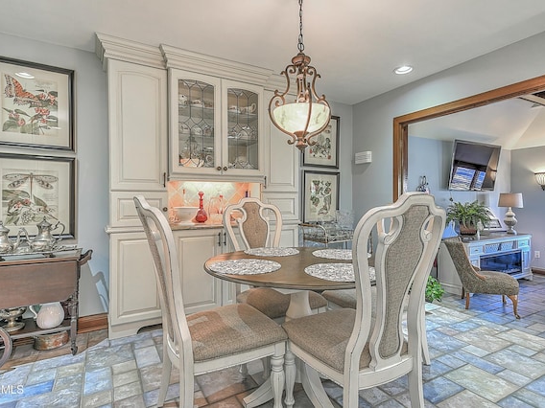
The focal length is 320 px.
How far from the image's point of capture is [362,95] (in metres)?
3.98

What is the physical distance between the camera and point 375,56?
291 centimetres

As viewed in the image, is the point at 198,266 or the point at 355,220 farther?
the point at 355,220

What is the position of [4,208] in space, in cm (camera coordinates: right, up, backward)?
(-211, -3, -257)

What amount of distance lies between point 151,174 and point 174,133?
0.42 metres

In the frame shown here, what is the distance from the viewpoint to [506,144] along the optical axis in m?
5.25

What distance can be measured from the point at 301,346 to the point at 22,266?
1.99m

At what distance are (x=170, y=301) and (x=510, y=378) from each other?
2.16 meters

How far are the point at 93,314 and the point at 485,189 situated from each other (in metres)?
5.69

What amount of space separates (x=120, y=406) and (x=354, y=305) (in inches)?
58.8

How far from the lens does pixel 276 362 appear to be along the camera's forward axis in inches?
61.4

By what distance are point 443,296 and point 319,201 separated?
192 cm

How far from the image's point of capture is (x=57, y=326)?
2461mm

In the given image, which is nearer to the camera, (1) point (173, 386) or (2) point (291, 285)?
(2) point (291, 285)

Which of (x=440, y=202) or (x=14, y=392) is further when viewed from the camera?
(x=440, y=202)

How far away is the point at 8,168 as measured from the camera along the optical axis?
2572mm

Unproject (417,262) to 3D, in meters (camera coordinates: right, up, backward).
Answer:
(0.62, -0.25, -1.34)

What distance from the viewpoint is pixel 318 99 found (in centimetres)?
201

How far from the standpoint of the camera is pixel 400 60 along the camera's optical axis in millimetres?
2965

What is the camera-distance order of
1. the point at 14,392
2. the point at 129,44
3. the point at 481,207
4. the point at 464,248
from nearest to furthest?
the point at 14,392 → the point at 129,44 → the point at 464,248 → the point at 481,207

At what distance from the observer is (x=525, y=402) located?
5.71 ft

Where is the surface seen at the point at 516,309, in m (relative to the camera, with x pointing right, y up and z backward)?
(2.46, -1.07, -3.13)

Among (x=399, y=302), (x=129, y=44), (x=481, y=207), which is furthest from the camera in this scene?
(x=481, y=207)
